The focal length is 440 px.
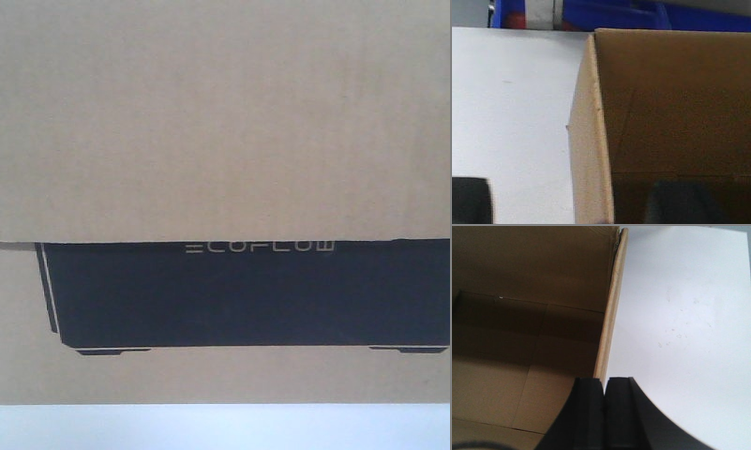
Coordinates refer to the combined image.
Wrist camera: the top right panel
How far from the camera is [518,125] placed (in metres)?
0.61

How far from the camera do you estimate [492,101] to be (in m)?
0.63

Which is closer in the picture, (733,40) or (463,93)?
(733,40)

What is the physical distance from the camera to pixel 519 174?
1.849ft

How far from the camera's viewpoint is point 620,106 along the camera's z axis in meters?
0.44

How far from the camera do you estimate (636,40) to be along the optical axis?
1.235 feet

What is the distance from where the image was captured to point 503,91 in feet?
2.12

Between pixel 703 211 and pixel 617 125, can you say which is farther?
pixel 617 125

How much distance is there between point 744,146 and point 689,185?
43.2 cm

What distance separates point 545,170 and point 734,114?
0.817ft

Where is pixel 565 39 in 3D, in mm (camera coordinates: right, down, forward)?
(-61, -124, 742)

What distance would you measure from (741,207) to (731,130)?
0.366 feet

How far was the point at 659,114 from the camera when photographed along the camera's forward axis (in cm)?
45.4

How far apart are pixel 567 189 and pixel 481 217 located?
1.550ft

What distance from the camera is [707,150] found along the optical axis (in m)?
0.51

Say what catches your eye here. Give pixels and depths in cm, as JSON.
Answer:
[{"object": "box", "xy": [715, 100], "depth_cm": 44.5}]

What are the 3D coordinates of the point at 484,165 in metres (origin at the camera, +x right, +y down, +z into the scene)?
(-0.153, 0.071, 0.563)

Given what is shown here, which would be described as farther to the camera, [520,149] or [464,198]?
[520,149]
